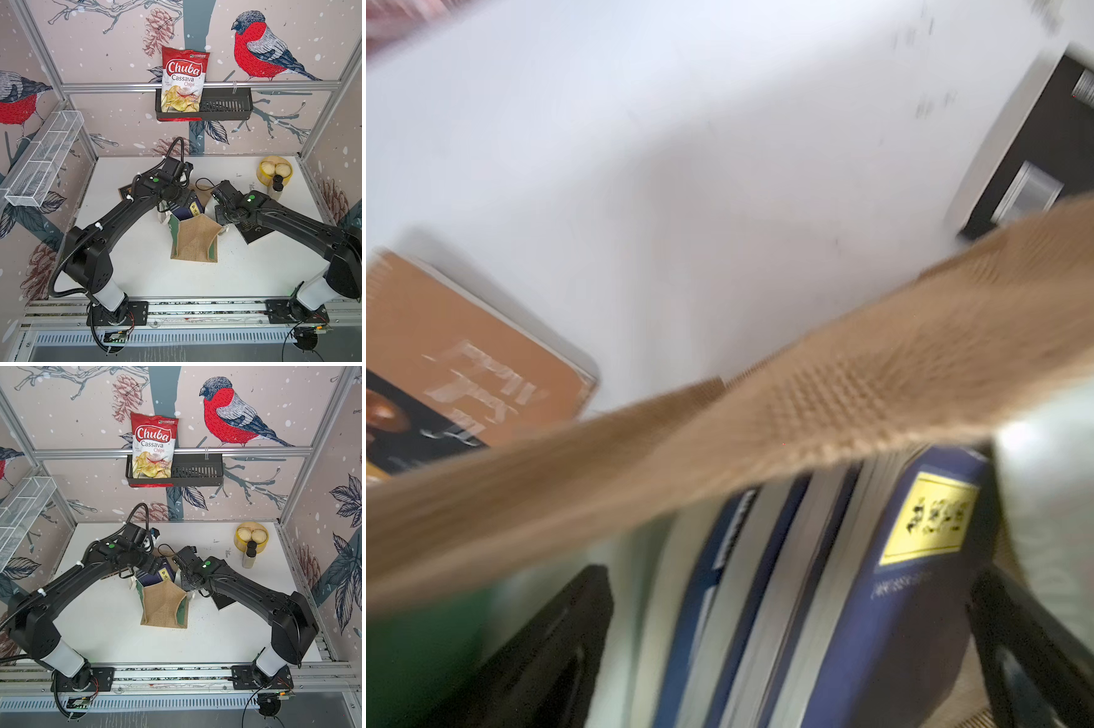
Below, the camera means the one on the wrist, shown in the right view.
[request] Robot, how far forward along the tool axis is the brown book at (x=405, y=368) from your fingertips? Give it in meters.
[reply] 0.164m forward.
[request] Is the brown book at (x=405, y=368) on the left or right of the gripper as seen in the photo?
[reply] left
